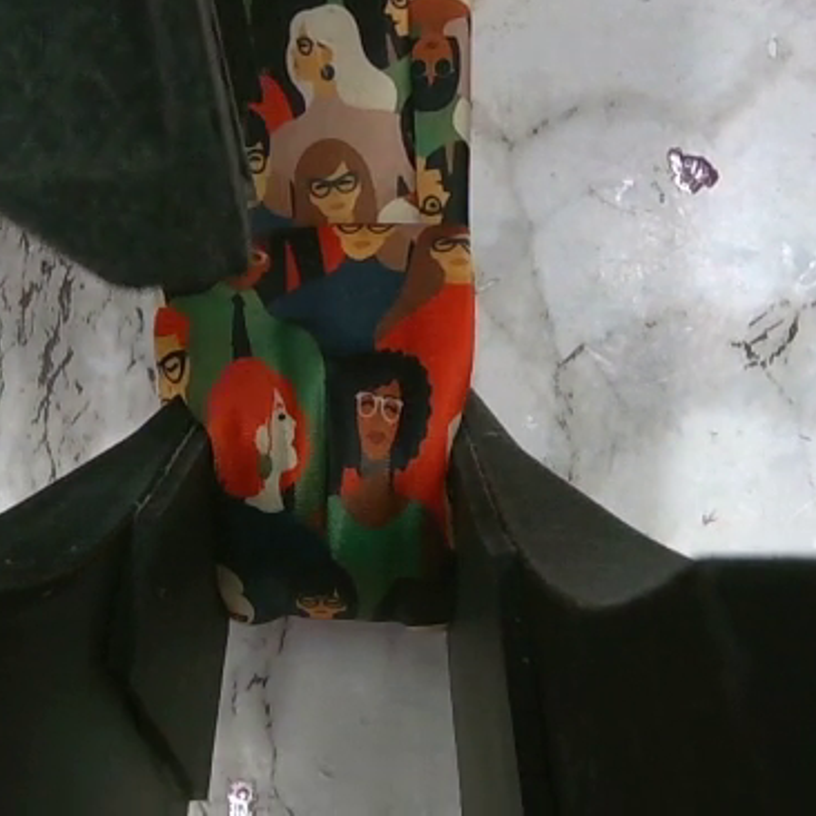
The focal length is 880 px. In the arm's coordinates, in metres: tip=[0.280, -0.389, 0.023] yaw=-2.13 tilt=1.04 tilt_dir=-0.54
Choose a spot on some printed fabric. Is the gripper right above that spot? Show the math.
Printed fabric: at (319, 364)
Spot straight below the gripper: (341, 401)
Gap right in the picture ≈ -0.001 m
Gap up in the picture ≈ 0.004 m
Picture right, in the arm's axes = (cos(yaw), sin(yaw)) = (cos(-2.13), sin(-2.13)) = (-0.531, -0.848)
Picture up, in the arm's axes = (-sin(yaw), cos(yaw)) = (0.848, -0.531)
Move = gap right × picture right + gap up × picture up = -0.001 × (-0.531, -0.848) + 0.004 × (0.848, -0.531) = (0.004, -0.001) m
Target = tip + move = (0.280, -0.389) + (0.004, -0.001) = (0.284, -0.390) m
Distance to move = √(0.004² + (-0.001)²) = 0.004 m
Lined up (within 0.02 m)? 0.004 < 0.02, so yes
